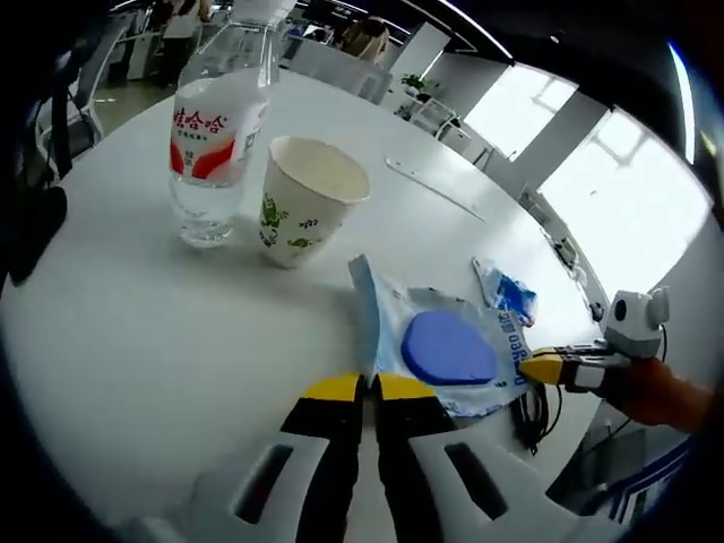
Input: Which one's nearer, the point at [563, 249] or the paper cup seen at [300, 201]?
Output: the paper cup seen at [300, 201]
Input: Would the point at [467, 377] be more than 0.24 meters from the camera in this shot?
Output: no
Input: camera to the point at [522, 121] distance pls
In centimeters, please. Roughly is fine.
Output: about 253 centimeters
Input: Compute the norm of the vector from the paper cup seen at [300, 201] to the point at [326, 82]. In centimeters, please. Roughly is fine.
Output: about 98 centimeters
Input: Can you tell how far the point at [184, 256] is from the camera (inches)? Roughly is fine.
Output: about 5 inches
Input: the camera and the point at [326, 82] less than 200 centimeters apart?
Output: yes
